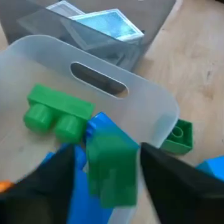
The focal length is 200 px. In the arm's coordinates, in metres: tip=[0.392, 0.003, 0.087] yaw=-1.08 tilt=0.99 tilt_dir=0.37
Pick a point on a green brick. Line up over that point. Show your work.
Green brick: at (112, 168)
Spot straight below the gripper: (106, 149)
Gap right in the picture ≈ 0.000 m
Gap up in the picture ≈ -0.015 m
Picture right, in the arm's axes = (cos(yaw), sin(yaw)) = (cos(-1.08), sin(-1.08)) = (0.471, -0.882)
Picture up, in the arm's axes = (-sin(yaw), cos(yaw)) = (0.882, 0.471)
Move = gap right * picture right + gap up * picture up = 0.000 * (0.471, -0.882) + (-0.015) * (0.882, 0.471) = (-0.013, -0.007) m
New position = tip + move = (0.392, 0.003) + (-0.013, -0.007) = (0.379, -0.004) m
Length of the move = sqrt((-0.013)^2 + (-0.007)^2) = 0.015 m
Lined up before the move (within 0.02 m)? 0.015 < 0.02, so yes
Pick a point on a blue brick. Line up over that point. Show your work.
Blue brick: at (104, 124)
Spot straight below the gripper: (106, 149)
Gap right in the picture ≈ 0.014 m
Gap up in the picture ≈ 0.052 m
Picture right, in the arm's axes = (cos(yaw), sin(yaw)) = (cos(-1.08), sin(-1.08)) = (0.471, -0.882)
Picture up, in the arm's axes = (-sin(yaw), cos(yaw)) = (0.882, 0.471)
Move = gap right * picture right + gap up * picture up = 0.014 * (0.471, -0.882) + 0.052 * (0.882, 0.471) = (0.052, 0.012) m
New position = tip + move = (0.392, 0.003) + (0.052, 0.012) = (0.444, 0.015) m
Length of the move = sqrt(0.052^2 + 0.012^2) = 0.053 m
Lined up before the move (within 0.02 m)? 0.053 >= 0.02, so no
